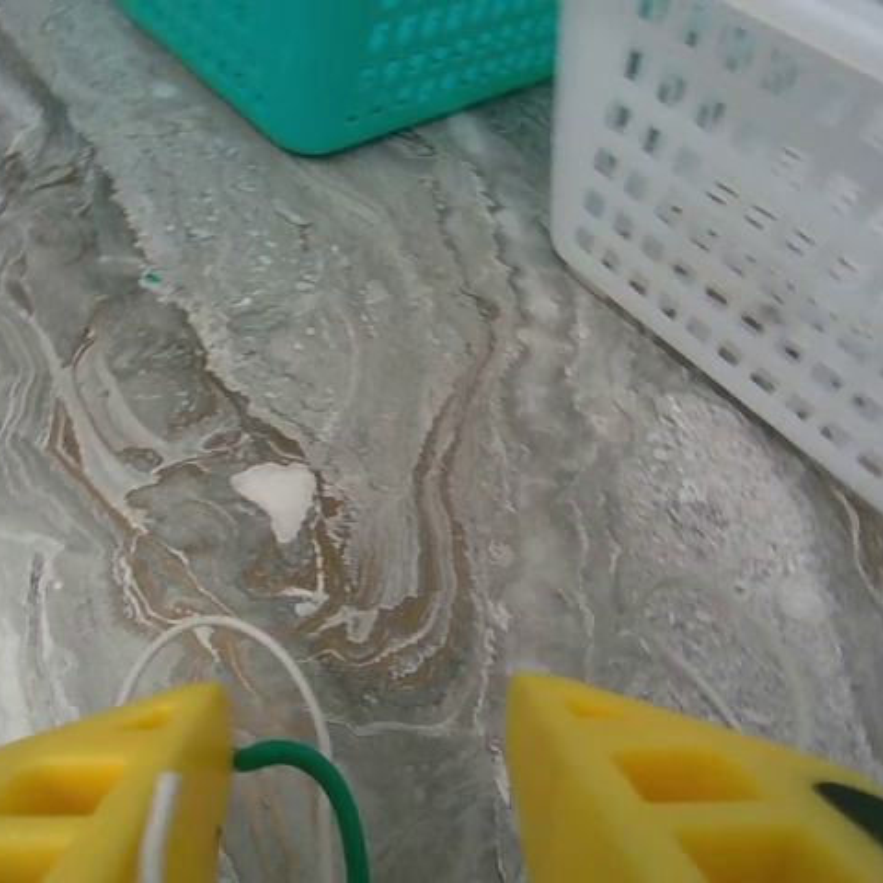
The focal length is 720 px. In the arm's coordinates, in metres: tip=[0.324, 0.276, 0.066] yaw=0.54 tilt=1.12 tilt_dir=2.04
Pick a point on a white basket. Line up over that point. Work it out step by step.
White basket: at (749, 184)
Where the gripper would land: (334, 794)
Offset right in the picture ~ 0.079 m
Offset up in the picture ~ 0.105 m
Picture right, in the arm's axes = (cos(yaw), sin(yaw)) = (cos(0.54), sin(0.54)) = (0.858, 0.514)
Picture up, in the arm's axes = (-sin(yaw), cos(yaw)) = (-0.514, 0.858)
Move = offset right * picture right + offset up * picture up = 0.079 * (0.858, 0.514) + 0.105 * (-0.514, 0.858) = (0.014, 0.131) m
Target = tip + move = (0.324, 0.276) + (0.014, 0.131) = (0.338, 0.407) m
Distance to move = sqrt(0.014**2 + 0.131**2) = 0.132 m
Lined up before the move (within 0.02 m)? 0.132 >= 0.02, so no
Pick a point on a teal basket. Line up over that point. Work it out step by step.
Teal basket: at (328, 74)
Where the gripper would land: (334, 794)
Offset right in the picture ~ -0.008 m
Offset up in the picture ~ 0.189 m
Picture right, in the arm's axes = (cos(yaw), sin(yaw)) = (cos(0.54), sin(0.54)) = (0.858, 0.514)
Picture up, in the arm's axes = (-sin(yaw), cos(yaw)) = (-0.514, 0.858)
Move = offset right * picture right + offset up * picture up = -0.008 * (0.858, 0.514) + 0.189 * (-0.514, 0.858) = (-0.104, 0.158) m
Target = tip + move = (0.324, 0.276) + (-0.104, 0.158) = (0.220, 0.434) m
Distance to move = sqrt((-0.104)**2 + 0.158**2) = 0.189 m
Lined up before the move (within 0.02 m)? 0.189 >= 0.02, so no
